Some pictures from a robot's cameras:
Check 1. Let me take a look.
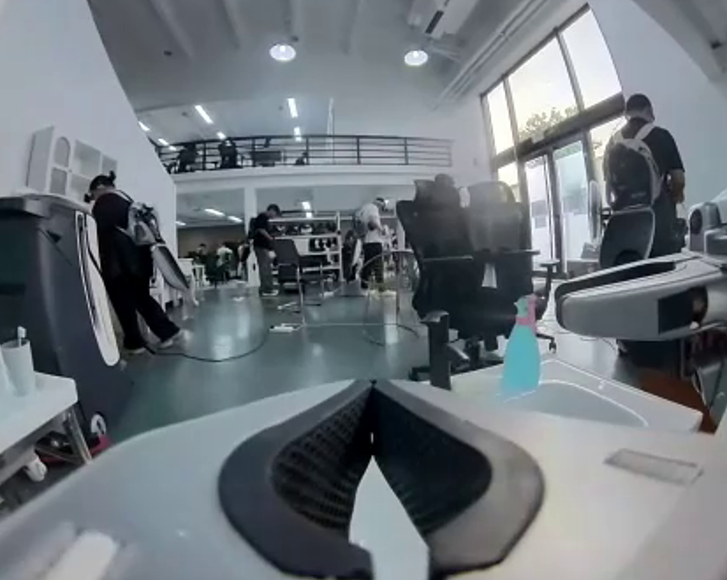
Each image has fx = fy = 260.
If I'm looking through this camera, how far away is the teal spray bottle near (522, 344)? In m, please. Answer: 0.51 metres
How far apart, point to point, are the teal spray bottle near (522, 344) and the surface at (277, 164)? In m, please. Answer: 6.52 metres
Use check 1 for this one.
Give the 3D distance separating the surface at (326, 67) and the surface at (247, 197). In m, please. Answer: 3.62 metres
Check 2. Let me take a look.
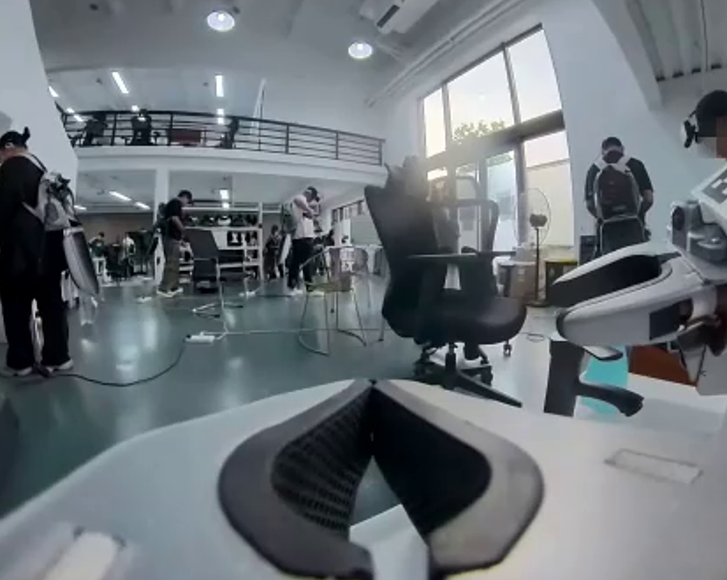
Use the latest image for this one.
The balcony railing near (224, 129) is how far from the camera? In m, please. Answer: 4.71 metres
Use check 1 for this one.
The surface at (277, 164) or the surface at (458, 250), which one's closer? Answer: the surface at (458, 250)
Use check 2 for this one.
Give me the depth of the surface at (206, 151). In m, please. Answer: 4.19 metres
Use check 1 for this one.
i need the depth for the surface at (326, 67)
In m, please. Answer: 4.89 metres
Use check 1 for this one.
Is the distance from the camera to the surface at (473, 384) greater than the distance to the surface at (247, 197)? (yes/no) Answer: no
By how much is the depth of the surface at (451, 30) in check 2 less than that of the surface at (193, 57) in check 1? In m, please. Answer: 0.82 metres
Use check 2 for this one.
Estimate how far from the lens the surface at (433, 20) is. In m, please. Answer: 3.57 metres
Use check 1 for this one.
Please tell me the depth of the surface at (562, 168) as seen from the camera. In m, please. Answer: 3.56 metres
